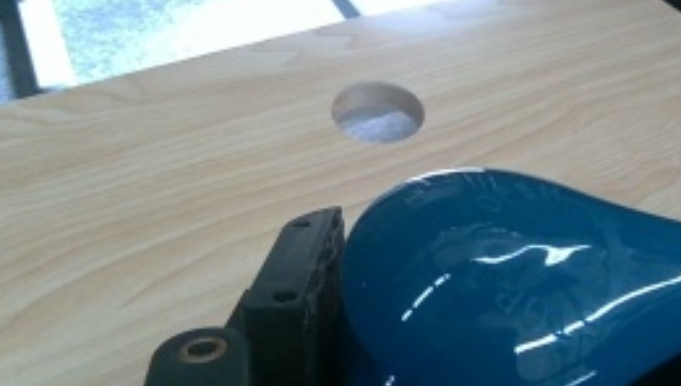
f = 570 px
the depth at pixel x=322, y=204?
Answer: around 10.4 in
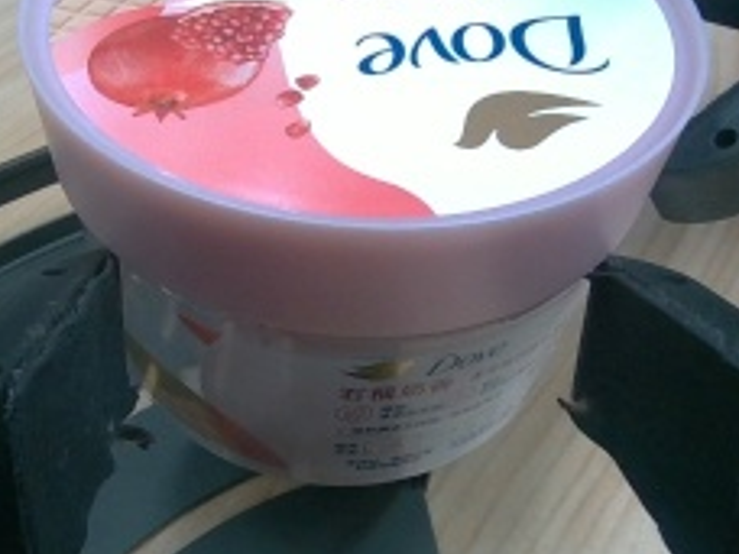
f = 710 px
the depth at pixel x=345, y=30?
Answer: around 3.3 in
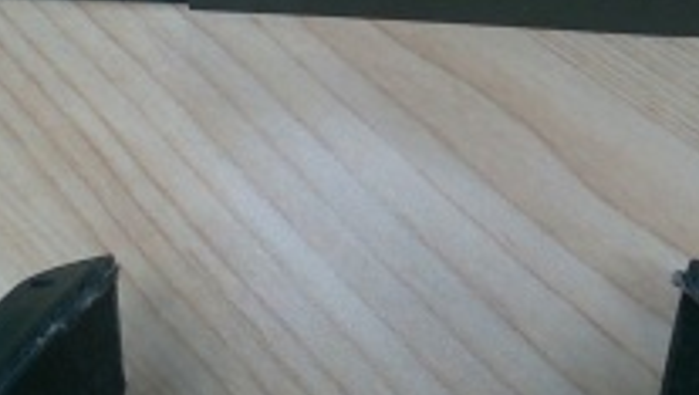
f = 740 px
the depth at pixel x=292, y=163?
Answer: around 4.9 in
